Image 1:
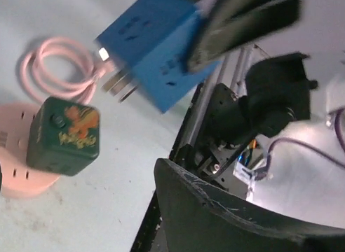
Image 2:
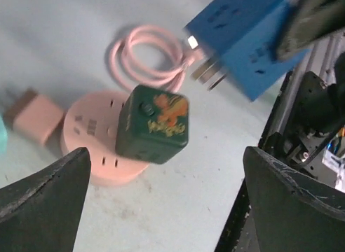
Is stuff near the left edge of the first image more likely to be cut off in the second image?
no

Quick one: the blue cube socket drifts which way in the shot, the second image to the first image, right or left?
left

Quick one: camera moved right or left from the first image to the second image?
left

